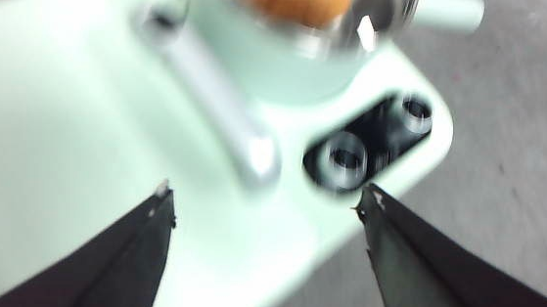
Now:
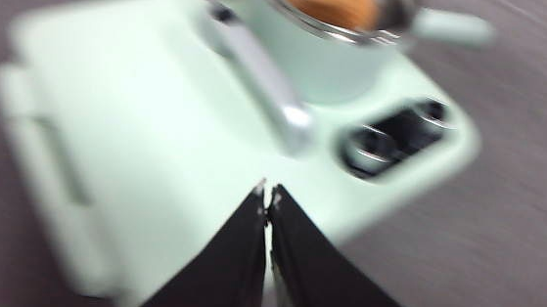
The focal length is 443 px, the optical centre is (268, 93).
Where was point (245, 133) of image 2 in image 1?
[197, 173]
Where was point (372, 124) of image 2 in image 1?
[347, 127]
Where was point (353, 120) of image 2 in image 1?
[326, 126]
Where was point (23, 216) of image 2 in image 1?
out of view
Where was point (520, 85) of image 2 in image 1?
[497, 49]
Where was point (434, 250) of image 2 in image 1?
hidden
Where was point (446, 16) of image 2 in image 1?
out of view
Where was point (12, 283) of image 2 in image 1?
out of view
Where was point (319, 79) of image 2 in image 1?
[286, 87]
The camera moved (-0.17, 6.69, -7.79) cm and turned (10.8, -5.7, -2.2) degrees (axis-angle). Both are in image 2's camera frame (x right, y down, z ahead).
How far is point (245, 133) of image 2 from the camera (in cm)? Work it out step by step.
Same point in image 1: (197, 173)
Lens distortion: small
Corrected for the turn = (197, 173) rotated by (-10.8, 5.7, 2.2) degrees = (234, 260)
Parallax in y = 260 − 133 = 127 px
Pixels from centre = 260 − 93 = 167 px
Depth = (focal length × move down − pixels from centre × move ahead) / parallax = (443 × 6.69 − 167 × (-7.79)) / 127 = (2963.67 − (-1300.93)) / 127 = 4264.6 / 127 = 33.6 cm
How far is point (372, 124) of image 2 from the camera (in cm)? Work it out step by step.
Same point in image 1: (347, 127)
Lens distortion: small
Corrected for the turn = (347, 127) rotated by (-10.8, 5.7, 2.2) degrees = (394, 219)
Parallax in y = 219 − 124 = 95 px
Pixels from centre = 219 − 93 = 126 px
Depth = (focal length × move down − pixels from centre × move ahead) / parallax = (443 × 6.69 − 126 × (-7.79)) / 95 = (2963.67 − (-981.54)) / 95 = 3945.21 / 95 = 41.5 cm
